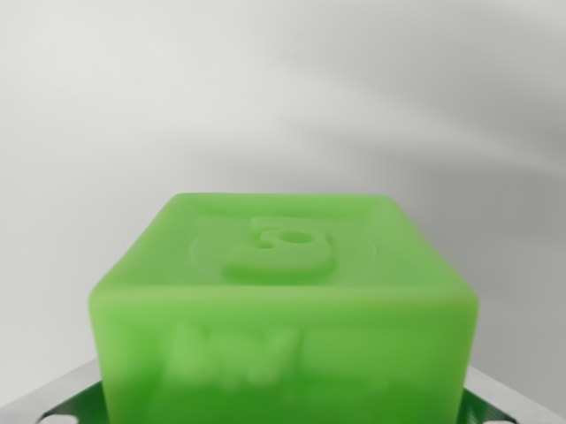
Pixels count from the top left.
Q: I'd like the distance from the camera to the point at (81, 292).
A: 26.7 centimeters
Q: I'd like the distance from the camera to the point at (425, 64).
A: 22.8 centimeters
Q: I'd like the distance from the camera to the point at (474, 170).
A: 24.2 centimeters
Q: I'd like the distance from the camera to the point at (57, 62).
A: 23.1 centimeters
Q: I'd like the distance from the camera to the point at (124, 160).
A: 24.4 centimeters
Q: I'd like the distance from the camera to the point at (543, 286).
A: 26.0 centimeters
